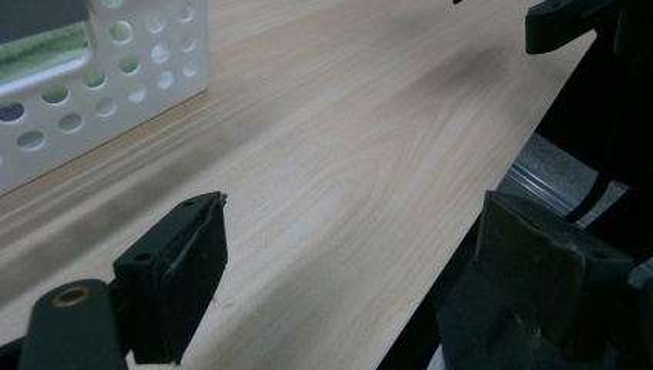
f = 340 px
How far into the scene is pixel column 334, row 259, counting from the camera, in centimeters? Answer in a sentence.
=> Pixel column 334, row 259 sits 15.3 cm from the camera.
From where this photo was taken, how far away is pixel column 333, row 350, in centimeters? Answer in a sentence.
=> Pixel column 333, row 350 is at a depth of 13.1 cm.
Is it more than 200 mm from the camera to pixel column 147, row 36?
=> No.
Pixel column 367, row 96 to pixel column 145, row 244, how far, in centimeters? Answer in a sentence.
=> As the crow flies, pixel column 367, row 96 to pixel column 145, row 244 is 18.4 cm.
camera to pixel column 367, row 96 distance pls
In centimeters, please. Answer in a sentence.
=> The z-distance from the camera to pixel column 367, row 96 is 22.5 cm.
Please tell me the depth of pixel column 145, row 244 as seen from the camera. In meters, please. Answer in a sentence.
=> Along the camera's viewing axis, pixel column 145, row 244 is 0.068 m out.
